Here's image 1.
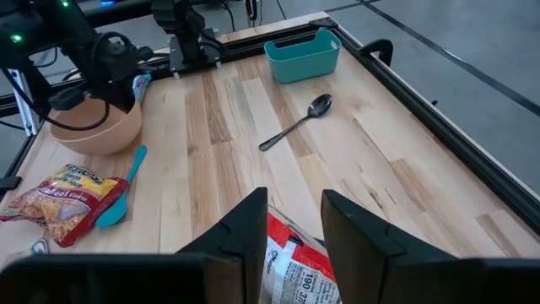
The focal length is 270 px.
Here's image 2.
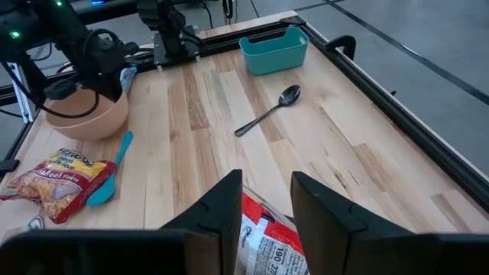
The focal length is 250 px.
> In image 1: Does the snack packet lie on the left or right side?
Left
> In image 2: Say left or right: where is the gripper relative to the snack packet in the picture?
Right
